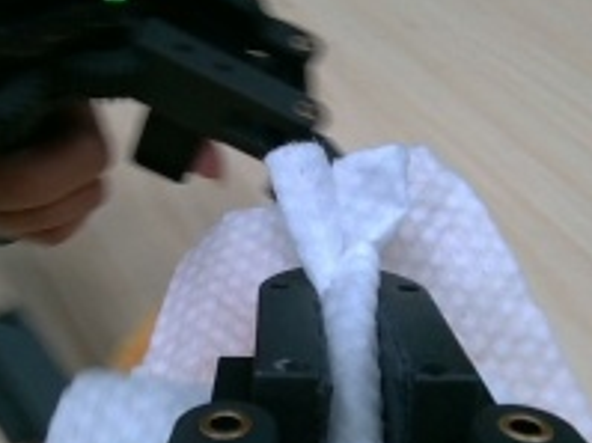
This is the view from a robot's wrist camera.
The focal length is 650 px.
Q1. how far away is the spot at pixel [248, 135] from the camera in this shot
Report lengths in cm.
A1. 16.2 cm.

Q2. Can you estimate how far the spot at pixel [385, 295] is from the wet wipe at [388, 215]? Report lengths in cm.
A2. 4.1 cm.

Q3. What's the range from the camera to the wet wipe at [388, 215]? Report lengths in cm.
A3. 13.4 cm.

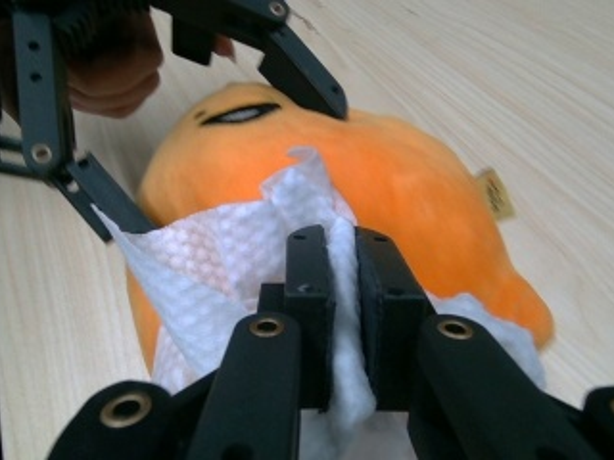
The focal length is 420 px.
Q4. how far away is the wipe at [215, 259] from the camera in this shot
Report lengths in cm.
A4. 10.5 cm.

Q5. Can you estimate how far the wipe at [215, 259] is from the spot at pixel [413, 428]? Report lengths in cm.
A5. 5.9 cm.

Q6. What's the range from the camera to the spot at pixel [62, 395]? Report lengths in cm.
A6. 17.2 cm.

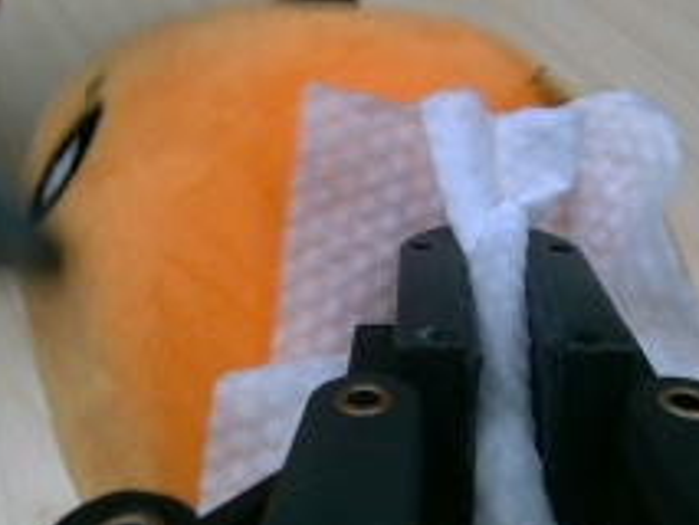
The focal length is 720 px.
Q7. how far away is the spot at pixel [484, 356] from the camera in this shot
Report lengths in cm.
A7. 8.7 cm.

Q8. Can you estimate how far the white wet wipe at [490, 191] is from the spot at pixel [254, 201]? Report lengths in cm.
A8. 3.6 cm.

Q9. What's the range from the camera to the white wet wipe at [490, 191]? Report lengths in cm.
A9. 10.9 cm.

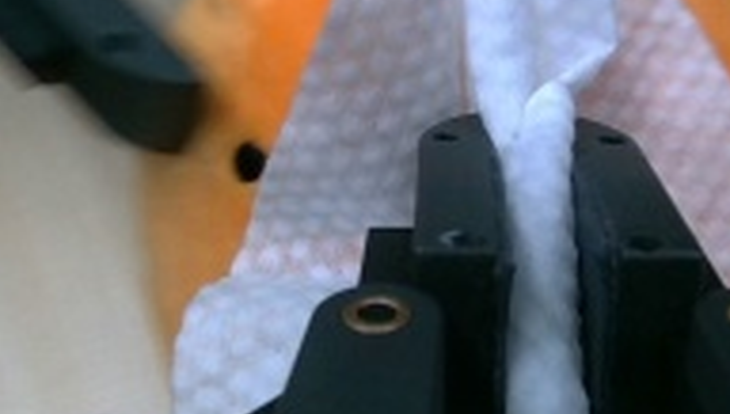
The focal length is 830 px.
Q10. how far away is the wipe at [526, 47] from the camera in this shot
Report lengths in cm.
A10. 10.3 cm.

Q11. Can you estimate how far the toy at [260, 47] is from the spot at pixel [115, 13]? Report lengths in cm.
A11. 1.8 cm.

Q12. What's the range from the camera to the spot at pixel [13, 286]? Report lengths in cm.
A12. 23.6 cm.

